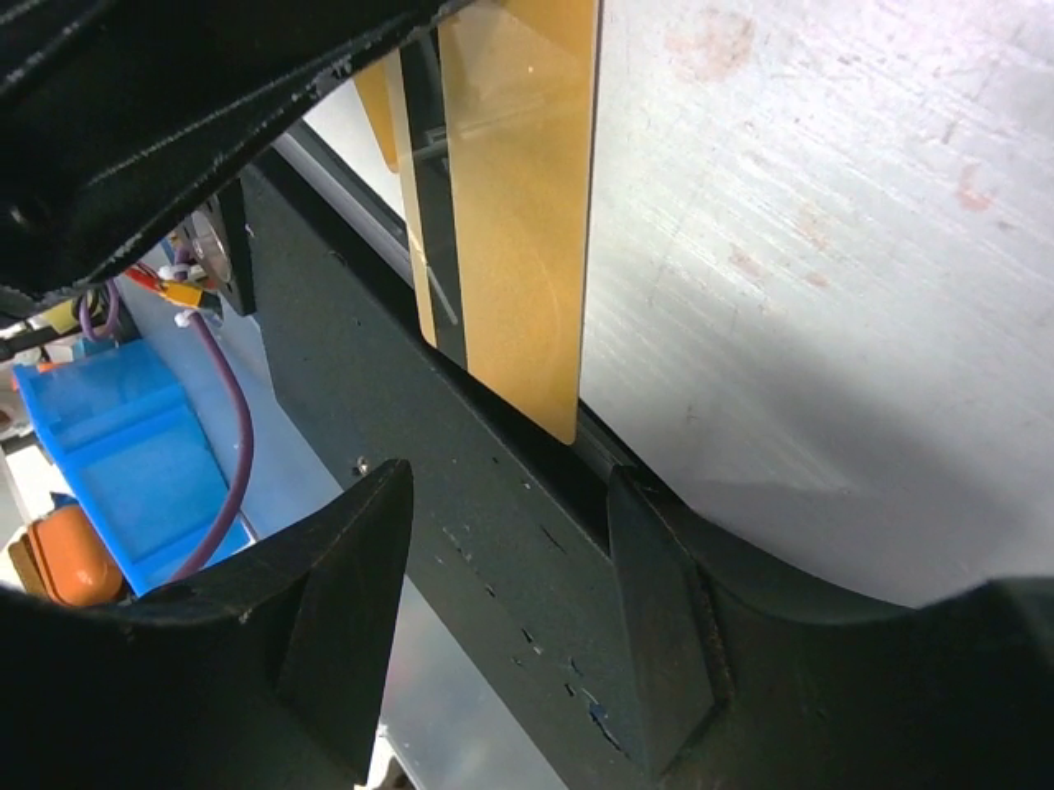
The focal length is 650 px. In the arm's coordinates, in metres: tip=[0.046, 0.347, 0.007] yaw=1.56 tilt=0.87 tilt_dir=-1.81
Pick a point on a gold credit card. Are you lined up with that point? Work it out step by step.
Gold credit card: pixel (491, 91)
Going straight down, the gripper lands at: (531, 461)
Offset right in the image ≈ -0.009 m
Offset up in the image ≈ 0.080 m
Image right, in the arm's axes = (cos(yaw), sin(yaw)) = (cos(1.56), sin(1.56)) = (0.011, 1.000)
Image up, in the arm's axes = (-sin(yaw), cos(yaw)) = (-1.000, 0.011)
Move = offset right × image right + offset up × image up = -0.009 × (0.011, 1.000) + 0.080 × (-1.000, 0.011) = (-0.080, -0.008) m
Goal = tip + move = (0.046, 0.347) + (-0.080, -0.008) = (-0.034, 0.339) m
Length of the move = √((-0.080)² + (-0.008)²) = 0.080 m
Lined up (within 0.02 m)? 0.080 ≥ 0.02, so no
